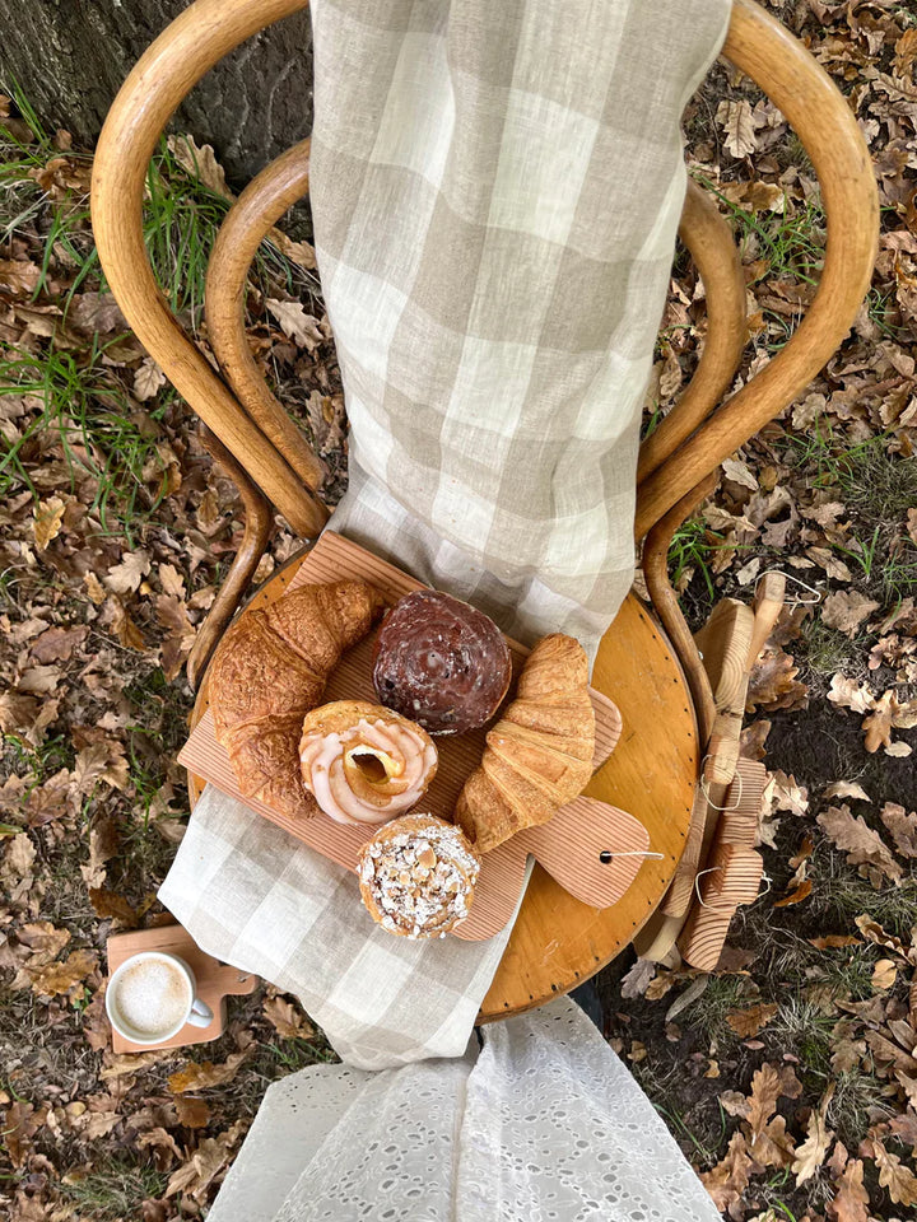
1. From the chocolate glazed donut at (441, 663), how far is the croissant at (283, 684)? Answer in a sentence.
distance from the chocolate glazed donut at (441, 663) to the croissant at (283, 684) is roughly 12.4 cm
2. From the round wooden chair seat at (620, 782), how far is the linen napkin at (322, 941)? Answer in a sentence.
distance from the round wooden chair seat at (620, 782) to the linen napkin at (322, 941) is roughly 27.9 cm
3. From point (82, 456), how far is the white coffee cup at (154, 998)? Answer in a sentence.
distance from point (82, 456) to the white coffee cup at (154, 998) is roughly 61.6 cm
4. From point (707, 406), how far is point (228, 705)? Tell me briefly.
distance from point (707, 406) to point (228, 705) is roughly 42.1 cm
